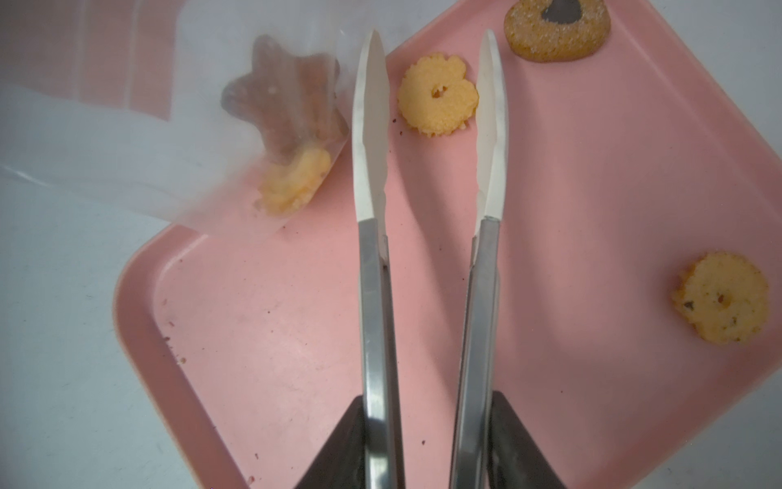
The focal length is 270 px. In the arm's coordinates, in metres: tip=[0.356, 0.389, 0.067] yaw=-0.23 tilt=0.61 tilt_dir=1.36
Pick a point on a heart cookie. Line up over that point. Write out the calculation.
Heart cookie: pixel (554, 37)
Spot straight below the gripper: (418, 375)
Error right in the image: about 0.073 m
Error up in the image: about 0.169 m
Image right, in the arm's axes = (cos(yaw), sin(yaw)) = (cos(-0.23), sin(-0.23)) = (0.974, -0.228)
Image up, in the arm's axes = (-sin(yaw), cos(yaw)) = (0.228, 0.974)
Move = error right * image right + error up * image up = 0.073 * (0.974, -0.228) + 0.169 * (0.228, 0.974) = (0.110, 0.148) m
New position = tip + move = (0.356, 0.389) + (0.110, 0.148) = (0.466, 0.537) m
Length of the move = sqrt(0.110^2 + 0.148^2) = 0.184 m
Lined up to begin with (within 0.02 m)? 0.184 >= 0.02, so no
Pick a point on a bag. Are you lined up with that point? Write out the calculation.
Bag: pixel (127, 139)
Spot straight below the gripper: (418, 375)
Error right in the image: about -0.172 m
Error up in the image: about 0.120 m
Image right, in the arm's axes = (cos(yaw), sin(yaw)) = (cos(-0.23), sin(-0.23)) = (0.974, -0.228)
Image up, in the arm's axes = (-sin(yaw), cos(yaw)) = (0.228, 0.974)
Move = error right * image right + error up * image up = -0.172 * (0.974, -0.228) + 0.120 * (0.228, 0.974) = (-0.140, 0.156) m
New position = tip + move = (0.356, 0.389) + (-0.140, 0.156) = (0.216, 0.545) m
Length of the move = sqrt((-0.140)^2 + 0.156^2) = 0.210 m
Lined up (within 0.02 m)? 0.210 >= 0.02, so no
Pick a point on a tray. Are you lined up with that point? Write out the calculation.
Tray: pixel (296, 339)
Spot straight below the gripper: (418, 375)
Error right in the image: about -0.066 m
Error up in the image: about 0.014 m
Image right, in the arm's axes = (cos(yaw), sin(yaw)) = (cos(-0.23), sin(-0.23)) = (0.974, -0.228)
Image up, in the arm's axes = (-sin(yaw), cos(yaw)) = (0.228, 0.974)
Move = error right * image right + error up * image up = -0.066 * (0.974, -0.228) + 0.014 * (0.228, 0.974) = (-0.061, 0.029) m
New position = tip + move = (0.356, 0.389) + (-0.061, 0.029) = (0.295, 0.418) m
Length of the move = sqrt((-0.061)^2 + 0.029^2) = 0.068 m
Lined up (within 0.02 m)? 0.068 >= 0.02, so no
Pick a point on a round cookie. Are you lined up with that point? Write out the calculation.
Round cookie: pixel (723, 308)
Spot straight below the gripper: (418, 375)
Error right in the image: about 0.146 m
Error up in the image: about 0.033 m
Image right, in the arm's axes = (cos(yaw), sin(yaw)) = (cos(-0.23), sin(-0.23)) = (0.974, -0.228)
Image up, in the arm's axes = (-sin(yaw), cos(yaw)) = (0.228, 0.974)
Move = error right * image right + error up * image up = 0.146 * (0.974, -0.228) + 0.033 * (0.228, 0.974) = (0.150, -0.001) m
New position = tip + move = (0.356, 0.389) + (0.150, -0.001) = (0.506, 0.388) m
Length of the move = sqrt(0.150^2 + (-0.001)^2) = 0.150 m
Lined up (within 0.02 m)? 0.150 >= 0.02, so no
